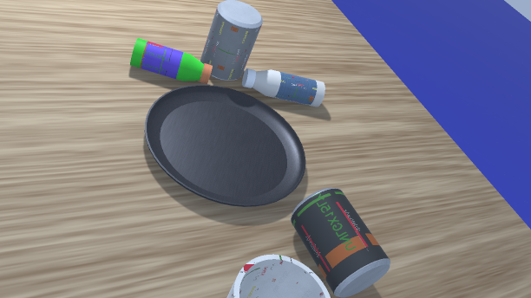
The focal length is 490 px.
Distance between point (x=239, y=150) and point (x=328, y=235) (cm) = 19.4
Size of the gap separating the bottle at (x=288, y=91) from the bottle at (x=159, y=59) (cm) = 5.7
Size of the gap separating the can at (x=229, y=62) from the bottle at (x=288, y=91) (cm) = 0.6
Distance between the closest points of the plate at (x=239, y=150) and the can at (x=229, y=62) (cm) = 3.8
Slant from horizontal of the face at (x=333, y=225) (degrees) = 35
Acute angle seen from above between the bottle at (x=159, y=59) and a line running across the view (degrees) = 2
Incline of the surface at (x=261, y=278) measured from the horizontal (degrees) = 87
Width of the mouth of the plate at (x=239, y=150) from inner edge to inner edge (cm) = 22.6
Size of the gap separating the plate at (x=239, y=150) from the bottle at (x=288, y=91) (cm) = 2.2
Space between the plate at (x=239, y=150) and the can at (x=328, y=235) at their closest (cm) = 2.9
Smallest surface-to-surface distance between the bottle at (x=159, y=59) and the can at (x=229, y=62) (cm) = 1.2
